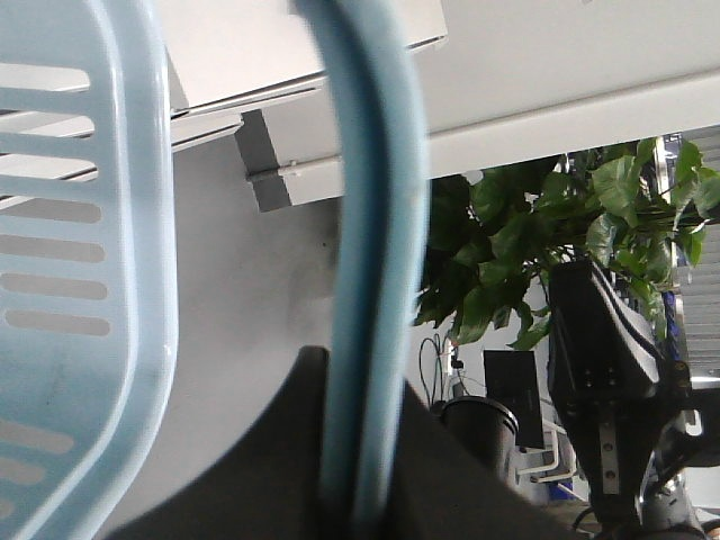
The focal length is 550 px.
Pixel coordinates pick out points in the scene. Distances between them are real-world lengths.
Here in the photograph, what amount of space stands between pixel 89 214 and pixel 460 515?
21.5cm

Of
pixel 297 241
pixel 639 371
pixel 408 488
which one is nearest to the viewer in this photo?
pixel 408 488

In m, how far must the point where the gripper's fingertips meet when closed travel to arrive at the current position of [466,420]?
0.378

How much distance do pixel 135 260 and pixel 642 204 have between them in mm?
1654

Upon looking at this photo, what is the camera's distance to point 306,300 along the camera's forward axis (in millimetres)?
1894

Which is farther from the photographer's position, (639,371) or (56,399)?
(639,371)

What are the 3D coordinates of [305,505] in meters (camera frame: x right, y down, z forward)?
(-0.005, 0.029, 0.063)

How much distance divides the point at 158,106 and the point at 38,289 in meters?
0.103

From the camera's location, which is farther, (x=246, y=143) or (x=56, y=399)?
(x=246, y=143)

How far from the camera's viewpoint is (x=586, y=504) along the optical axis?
1.409ft

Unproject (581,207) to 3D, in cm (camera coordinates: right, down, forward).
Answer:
(65.8, -11.0, 155.5)

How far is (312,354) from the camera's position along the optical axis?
0.111m

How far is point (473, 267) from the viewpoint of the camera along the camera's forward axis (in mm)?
1664

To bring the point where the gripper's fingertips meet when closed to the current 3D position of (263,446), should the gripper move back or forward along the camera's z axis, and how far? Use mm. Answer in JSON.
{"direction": "back", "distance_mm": 43}

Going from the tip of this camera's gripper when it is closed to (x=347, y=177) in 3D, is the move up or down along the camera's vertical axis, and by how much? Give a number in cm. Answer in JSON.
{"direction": "up", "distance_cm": 3.9}

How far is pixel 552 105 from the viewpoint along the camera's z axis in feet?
4.042

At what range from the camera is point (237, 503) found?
62 mm

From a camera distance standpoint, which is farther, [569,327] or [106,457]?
[569,327]

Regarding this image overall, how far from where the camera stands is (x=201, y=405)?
1.427m

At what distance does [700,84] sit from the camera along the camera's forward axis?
111.6cm

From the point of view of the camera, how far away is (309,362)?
0.350 ft

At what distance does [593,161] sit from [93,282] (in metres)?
1.517

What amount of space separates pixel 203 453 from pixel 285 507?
1.485 metres

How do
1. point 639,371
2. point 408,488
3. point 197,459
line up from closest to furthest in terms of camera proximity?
1. point 408,488
2. point 639,371
3. point 197,459

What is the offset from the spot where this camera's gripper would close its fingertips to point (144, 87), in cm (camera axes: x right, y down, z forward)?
(-8.0, -9.4, 10.1)

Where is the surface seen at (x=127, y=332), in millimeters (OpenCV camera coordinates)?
(-93, 37, 238)

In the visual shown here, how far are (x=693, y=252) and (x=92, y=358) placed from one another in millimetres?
1740
